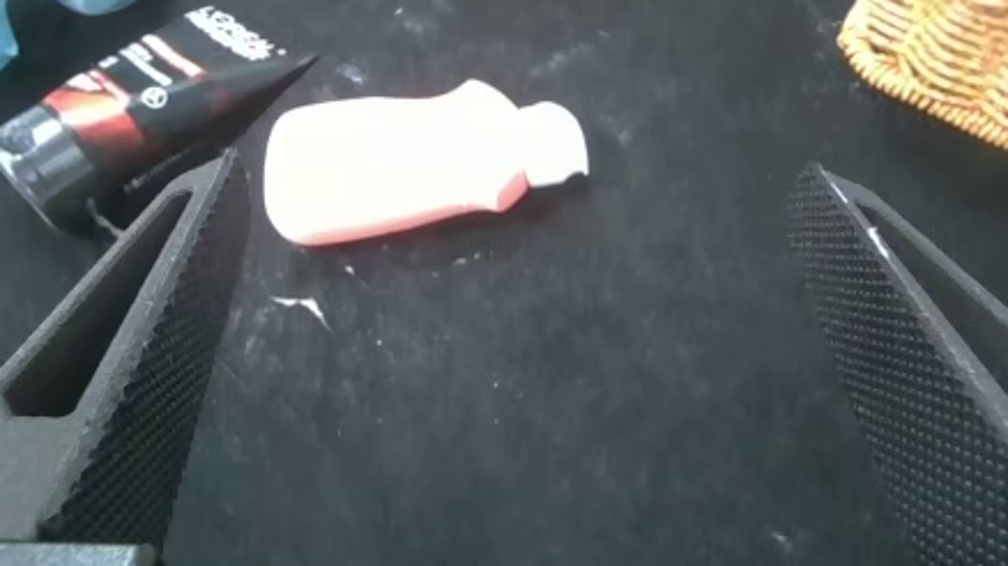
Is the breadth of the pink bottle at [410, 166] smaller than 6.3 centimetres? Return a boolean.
True
